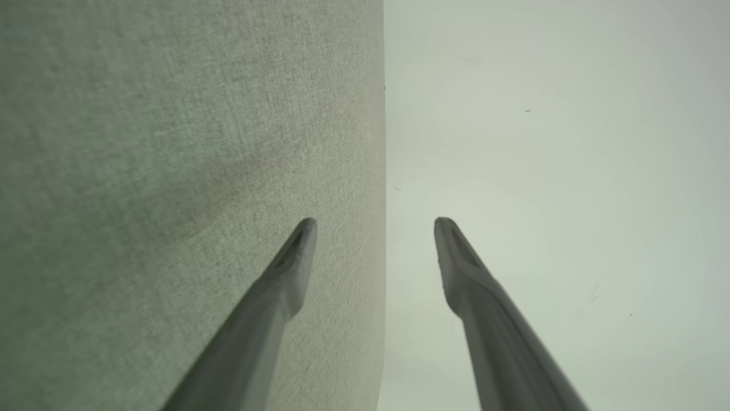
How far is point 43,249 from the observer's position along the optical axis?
0.065 m

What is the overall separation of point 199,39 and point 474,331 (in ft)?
0.395

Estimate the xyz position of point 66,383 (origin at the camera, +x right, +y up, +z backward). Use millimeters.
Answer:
(-76, -46, -73)

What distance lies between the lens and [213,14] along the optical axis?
101mm

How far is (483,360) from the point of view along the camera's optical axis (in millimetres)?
65

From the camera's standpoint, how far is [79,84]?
0.066 metres

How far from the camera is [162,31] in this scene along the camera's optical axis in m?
0.084

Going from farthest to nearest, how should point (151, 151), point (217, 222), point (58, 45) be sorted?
point (217, 222)
point (151, 151)
point (58, 45)

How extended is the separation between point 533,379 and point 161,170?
11.0cm

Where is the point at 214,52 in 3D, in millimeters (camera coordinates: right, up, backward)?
(-54, 54, -104)

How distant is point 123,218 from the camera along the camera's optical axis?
0.082 m

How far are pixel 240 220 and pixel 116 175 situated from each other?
0.056m

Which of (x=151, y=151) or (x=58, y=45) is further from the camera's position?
(x=151, y=151)

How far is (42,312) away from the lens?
67 millimetres

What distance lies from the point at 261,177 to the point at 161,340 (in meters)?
0.076

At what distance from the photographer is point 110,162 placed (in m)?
0.076

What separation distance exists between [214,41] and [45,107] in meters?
0.058

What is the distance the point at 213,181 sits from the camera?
114 millimetres

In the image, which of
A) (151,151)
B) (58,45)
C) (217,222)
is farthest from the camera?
(217,222)

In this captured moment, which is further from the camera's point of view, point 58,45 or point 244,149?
point 244,149

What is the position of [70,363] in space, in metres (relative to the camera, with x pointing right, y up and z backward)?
(-0.075, -0.041, -0.074)

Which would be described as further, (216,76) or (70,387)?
(216,76)
